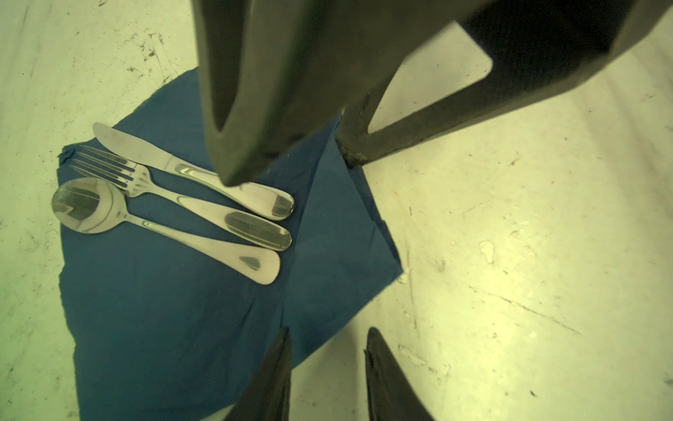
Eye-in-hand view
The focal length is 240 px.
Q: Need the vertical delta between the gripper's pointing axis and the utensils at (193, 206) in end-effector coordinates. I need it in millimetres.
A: Shift 23 millimetres up to line up.
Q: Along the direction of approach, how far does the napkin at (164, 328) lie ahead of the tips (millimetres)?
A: Looks like 30 millimetres.
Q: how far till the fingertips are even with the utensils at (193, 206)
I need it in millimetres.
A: About 69 millimetres, forward only.
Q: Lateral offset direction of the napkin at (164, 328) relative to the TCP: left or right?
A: For the napkin at (164, 328), it's left.
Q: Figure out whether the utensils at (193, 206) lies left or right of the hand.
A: left
